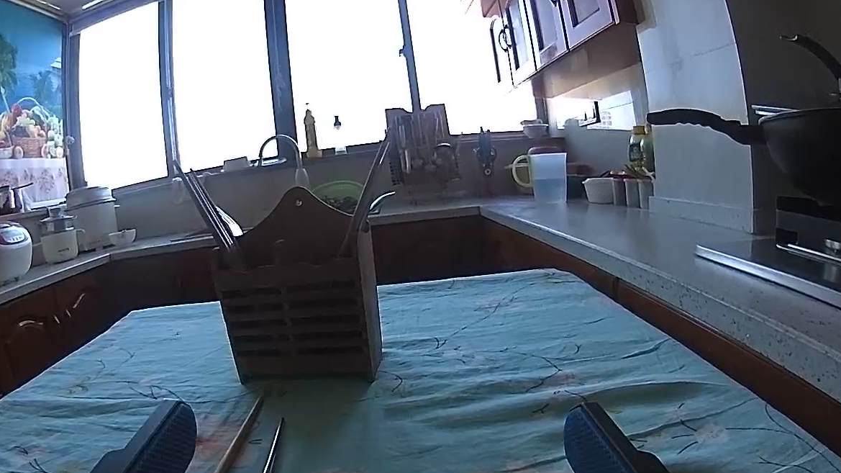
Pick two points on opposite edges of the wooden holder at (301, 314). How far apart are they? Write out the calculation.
Actual size ≈ 19.1 cm
Edge pixels: (287, 191), (302, 376)
Size in the image = √((302 − 287)² + (376 − 191)²) = 186 px
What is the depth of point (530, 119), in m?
2.073
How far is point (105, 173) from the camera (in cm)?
218.2
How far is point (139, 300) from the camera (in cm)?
155.4
